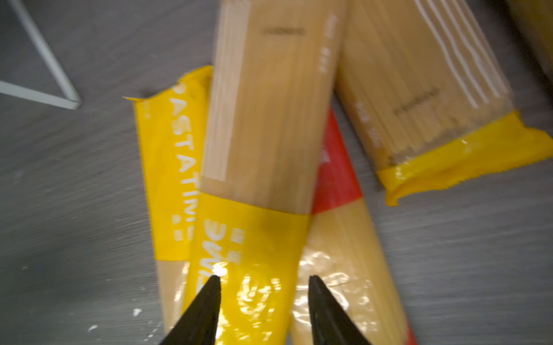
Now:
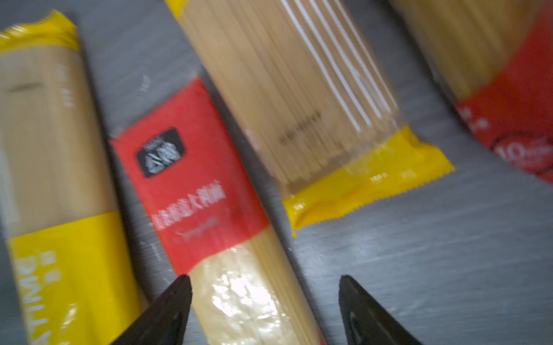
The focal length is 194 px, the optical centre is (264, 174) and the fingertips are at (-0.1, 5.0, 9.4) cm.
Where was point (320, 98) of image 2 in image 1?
[439, 76]
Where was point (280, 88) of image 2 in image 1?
[398, 65]
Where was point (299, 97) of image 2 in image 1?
[417, 74]
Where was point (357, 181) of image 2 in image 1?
[466, 154]
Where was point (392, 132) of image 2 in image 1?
[508, 111]
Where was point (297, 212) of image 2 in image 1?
[401, 180]
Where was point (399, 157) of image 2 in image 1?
[511, 135]
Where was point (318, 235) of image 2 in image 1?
[405, 212]
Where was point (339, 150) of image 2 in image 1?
[453, 124]
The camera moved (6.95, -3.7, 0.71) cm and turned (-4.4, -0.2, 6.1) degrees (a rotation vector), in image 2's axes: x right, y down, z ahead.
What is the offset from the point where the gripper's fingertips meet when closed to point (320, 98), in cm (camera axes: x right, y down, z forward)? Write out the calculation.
In image 1: (439, 76)
Lens distortion: small
With the camera's turn undone = (439, 76) rotated by (4.4, 0.2, -6.1) degrees = (436, 37)
Parallax in x = 436 − 320 = 116 px
Pixels from centre = 436 − 264 = 172 px
Depth = (focal length × move right − pixels from centre × move ahead) / parallax = (194 × 6.95 − 172 × 0.71) / 116 = (1348.3 − 122.12) / 116 = 1226.18 / 116 = 10.6 cm
Right of the camera ≈ 3.1 cm
Down from the camera ≈ -3.9 cm
Offset = (right, down, depth) − fingertips = (3.1, -3.9, 10.6) − (-0.1, 5.0, 9.4) = (3.2, -8.9, 1.2) cm
Between the fingers? no
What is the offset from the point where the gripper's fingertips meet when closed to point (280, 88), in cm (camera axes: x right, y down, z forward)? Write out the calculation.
In image 1: (398, 65)
Lens distortion: small
With the camera's turn undone = (398, 65) rotated by (4.4, 0.2, -6.1) degrees = (392, 29)
Parallax in x = 392 − 280 = 112 px
Pixels from centre = 392 − 264 = 128 px
Depth = (focal length × move right − pixels from centre × move ahead) / parallax = (194 × 6.95 − 128 × 0.71) / 112 = (1348.3 − 90.88) / 112 = 1257.42 / 112 = 11.2 cm
Right of the camera ≈ 0.9 cm
Down from the camera ≈ -4.7 cm
Offset = (right, down, depth) − fingertips = (0.9, -4.7, 11.2) − (-0.1, 5.0, 9.4) = (1.0, -9.7, 1.8) cm
Between the fingers? no
